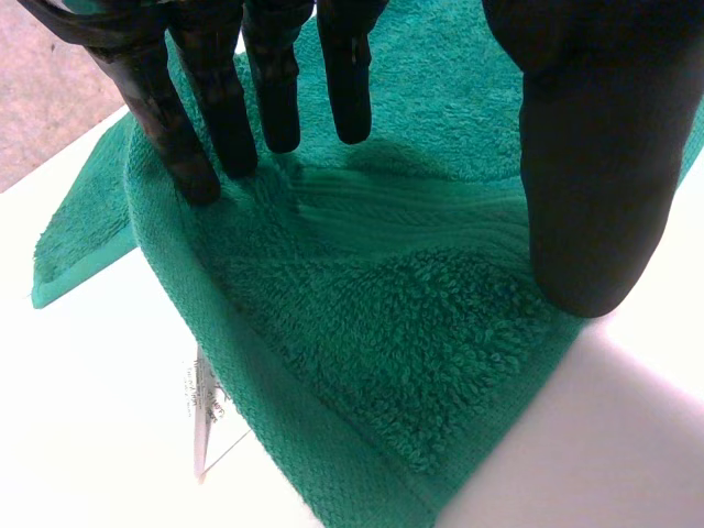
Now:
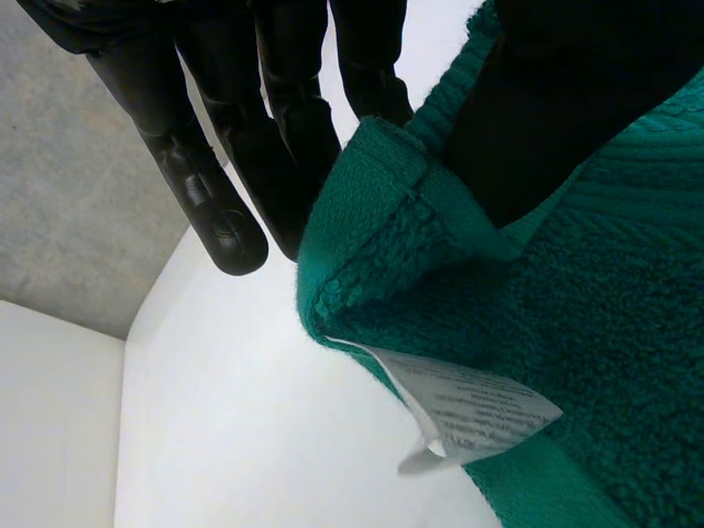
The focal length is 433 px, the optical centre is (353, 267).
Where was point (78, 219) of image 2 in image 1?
out of view
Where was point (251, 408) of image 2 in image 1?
out of view
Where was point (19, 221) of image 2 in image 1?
out of view
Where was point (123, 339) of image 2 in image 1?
out of view
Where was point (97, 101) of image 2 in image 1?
out of view
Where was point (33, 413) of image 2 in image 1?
out of view
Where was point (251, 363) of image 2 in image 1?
out of view
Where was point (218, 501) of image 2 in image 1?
out of view
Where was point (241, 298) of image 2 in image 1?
[7, 255]
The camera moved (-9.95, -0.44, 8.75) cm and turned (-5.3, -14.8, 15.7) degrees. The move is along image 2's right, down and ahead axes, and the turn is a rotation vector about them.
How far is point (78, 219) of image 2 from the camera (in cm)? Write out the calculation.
Same point in image 1: out of view, so can't triangulate
Depth ≈ 54.0 cm
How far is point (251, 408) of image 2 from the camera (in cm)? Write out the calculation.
Same point in image 1: out of view, so can't triangulate
Depth ≈ 24.5 cm
